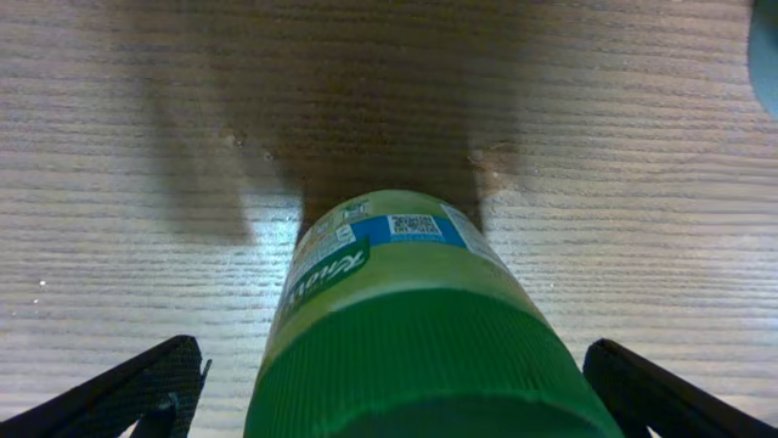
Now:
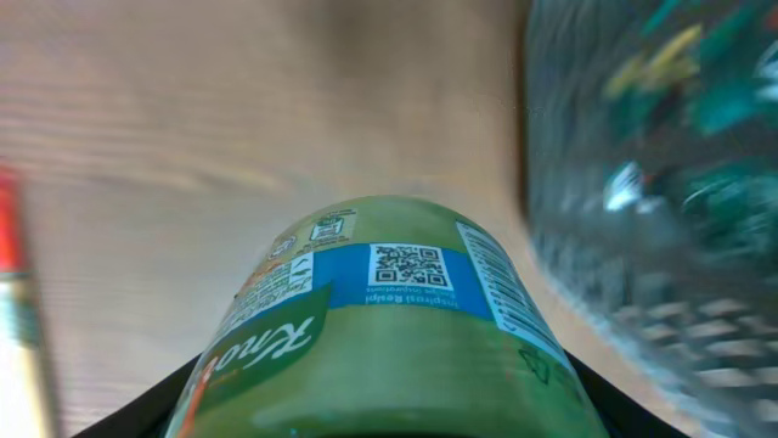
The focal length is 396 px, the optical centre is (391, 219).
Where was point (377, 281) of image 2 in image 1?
moved
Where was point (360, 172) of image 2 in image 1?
out of view
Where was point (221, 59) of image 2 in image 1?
out of view
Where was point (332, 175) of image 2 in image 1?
out of view
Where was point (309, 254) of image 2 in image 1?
moved
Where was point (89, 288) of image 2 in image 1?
out of view
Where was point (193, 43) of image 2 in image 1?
out of view
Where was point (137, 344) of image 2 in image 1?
out of view
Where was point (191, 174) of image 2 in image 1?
out of view
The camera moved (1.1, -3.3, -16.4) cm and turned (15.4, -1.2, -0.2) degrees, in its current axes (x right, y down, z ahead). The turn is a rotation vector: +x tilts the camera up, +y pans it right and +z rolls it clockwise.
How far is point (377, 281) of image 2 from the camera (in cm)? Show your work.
Same point in image 1: it moved, so can't triangulate
Depth by eye: about 7.0 cm
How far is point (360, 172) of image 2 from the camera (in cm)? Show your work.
Same point in image 1: out of view, so can't triangulate
Depth by eye: about 27.9 cm
